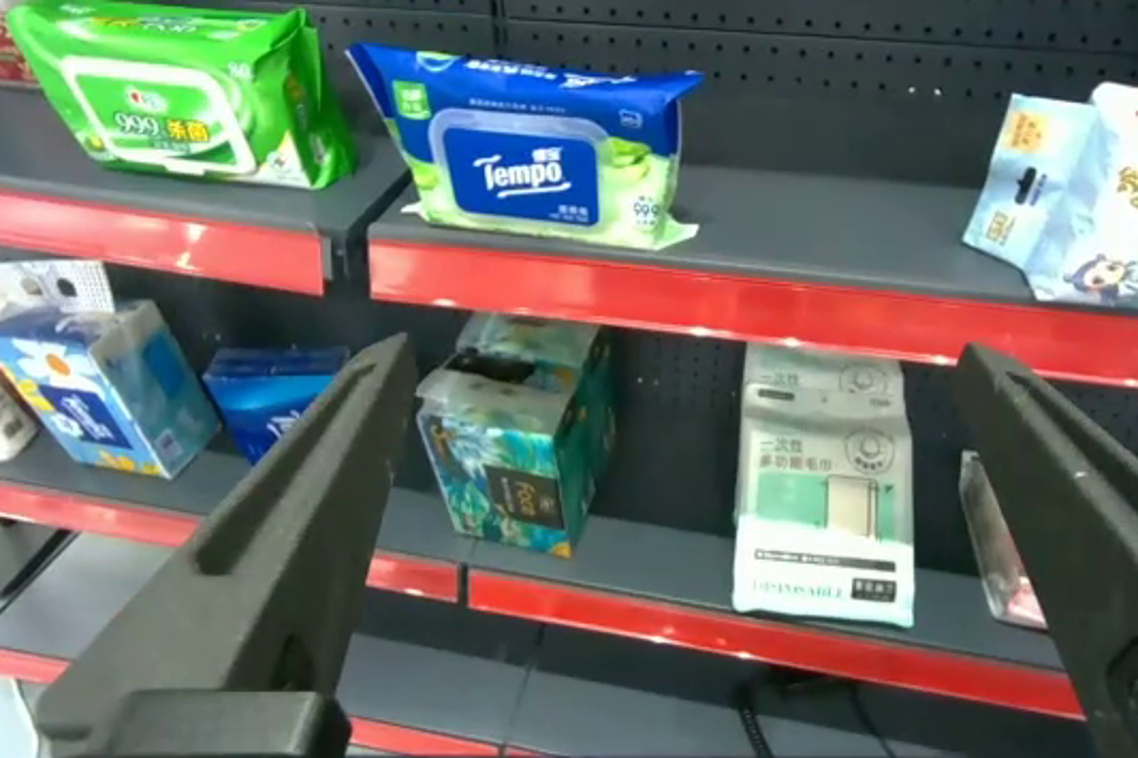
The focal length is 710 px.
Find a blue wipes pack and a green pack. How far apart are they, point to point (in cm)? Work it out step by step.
Blue wipes pack: pixel (541, 148), depth ≈ 40.2 cm
Green pack: pixel (191, 95), depth ≈ 45.0 cm
Gap in the image plane ≈ 23.8 cm
Depth gap = 45.0 - 40.2 = 4.8 cm
Total distance = sqrt(gap in the image plane^2 + depth gap^2) = sqrt(23.8^2 + 4.8^2) = 24.3 cm
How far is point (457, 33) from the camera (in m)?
0.654
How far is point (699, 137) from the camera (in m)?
0.573
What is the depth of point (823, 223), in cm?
46.4
